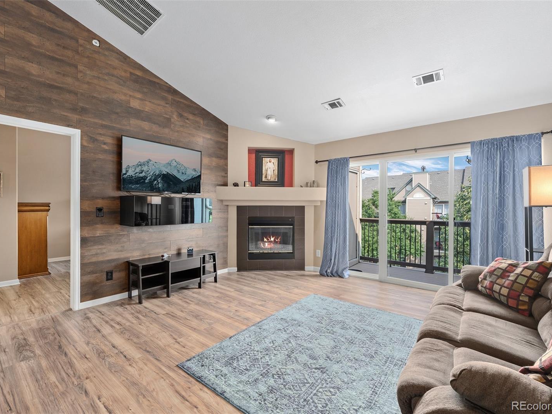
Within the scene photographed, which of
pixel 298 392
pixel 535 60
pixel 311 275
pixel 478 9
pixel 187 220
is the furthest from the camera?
pixel 311 275

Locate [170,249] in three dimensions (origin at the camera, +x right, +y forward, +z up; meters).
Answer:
(-1.59, 4.07, -0.64)

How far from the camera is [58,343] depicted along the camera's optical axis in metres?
2.34

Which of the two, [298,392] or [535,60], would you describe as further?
[535,60]

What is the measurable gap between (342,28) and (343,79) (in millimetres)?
763

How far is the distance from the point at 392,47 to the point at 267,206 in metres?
3.17

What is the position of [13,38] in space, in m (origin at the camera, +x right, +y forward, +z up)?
(-2.65, 2.65, 1.70)

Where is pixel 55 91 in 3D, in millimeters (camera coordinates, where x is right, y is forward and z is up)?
(-2440, 2930, 1273)

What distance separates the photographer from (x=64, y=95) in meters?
3.00

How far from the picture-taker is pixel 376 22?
241 centimetres

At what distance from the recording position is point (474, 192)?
3723 millimetres

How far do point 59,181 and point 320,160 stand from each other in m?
5.50

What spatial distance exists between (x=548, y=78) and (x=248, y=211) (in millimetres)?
4163

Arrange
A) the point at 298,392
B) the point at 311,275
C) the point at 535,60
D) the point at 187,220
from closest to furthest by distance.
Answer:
1. the point at 298,392
2. the point at 535,60
3. the point at 187,220
4. the point at 311,275

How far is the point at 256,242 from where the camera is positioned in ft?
16.9

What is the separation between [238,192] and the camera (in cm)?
483

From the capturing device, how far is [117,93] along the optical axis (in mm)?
3457

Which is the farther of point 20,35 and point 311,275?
point 311,275

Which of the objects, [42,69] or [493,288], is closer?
[493,288]

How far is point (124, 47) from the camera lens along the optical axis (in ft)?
11.2

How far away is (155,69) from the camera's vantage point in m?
3.76

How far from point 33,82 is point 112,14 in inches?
43.5

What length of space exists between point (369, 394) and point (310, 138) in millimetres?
4116
